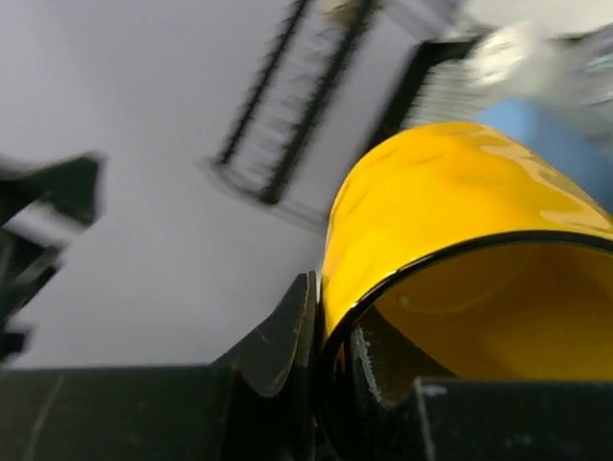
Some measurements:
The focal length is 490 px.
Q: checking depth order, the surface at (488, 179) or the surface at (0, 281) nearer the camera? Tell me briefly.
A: The surface at (488, 179) is the nearer one.
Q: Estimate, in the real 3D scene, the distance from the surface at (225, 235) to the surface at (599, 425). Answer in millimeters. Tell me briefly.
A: I'd say 763 millimeters.
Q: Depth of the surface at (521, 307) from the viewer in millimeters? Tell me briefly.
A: 150 millimeters or so.
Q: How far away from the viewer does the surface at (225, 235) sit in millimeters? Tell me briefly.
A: The depth is 779 millimeters.
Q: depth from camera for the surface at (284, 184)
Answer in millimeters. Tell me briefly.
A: It's roughly 425 millimeters from the lens.
